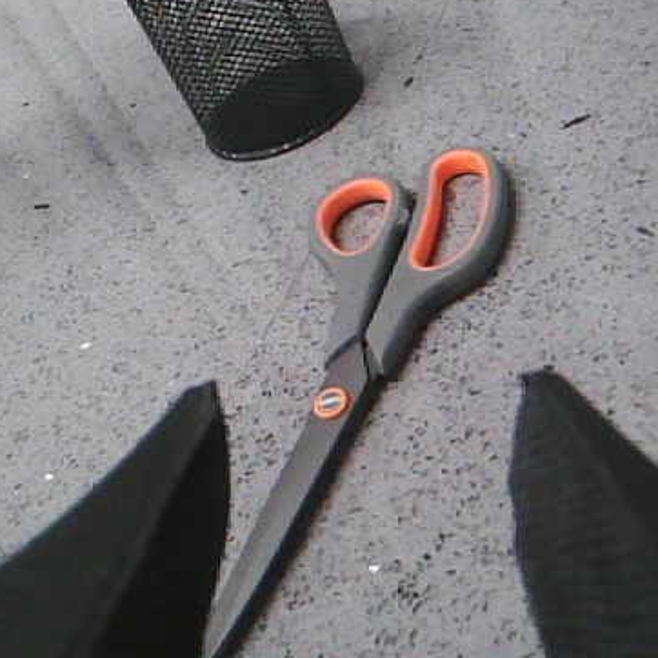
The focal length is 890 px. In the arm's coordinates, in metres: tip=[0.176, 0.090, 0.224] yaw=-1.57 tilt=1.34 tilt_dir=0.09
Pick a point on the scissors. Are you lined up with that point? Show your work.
Scissors: pixel (380, 313)
Going straight down, the gripper lands: below the image
Offset right in the image ≈ -0.034 m
Offset up in the image ≈ 0.138 m
Image right, in the arm's axes = (cos(yaw), sin(yaw)) = (cos(-1.57), sin(-1.57)) = (0.001, -1.000)
Image up, in the arm's axes = (-sin(yaw), cos(yaw)) = (1.000, 0.001)
Move = offset right × image right + offset up × image up = -0.034 × (0.001, -1.000) + 0.138 × (1.000, 0.001) = (0.138, 0.034) m
New position = tip + move = (0.176, 0.090) + (0.138, 0.034) = (0.314, 0.124) m
Length of the move = √(0.138² + 0.034²) = 0.142 m
Lined up (within 0.02 m)? 0.142 ≥ 0.02, so no
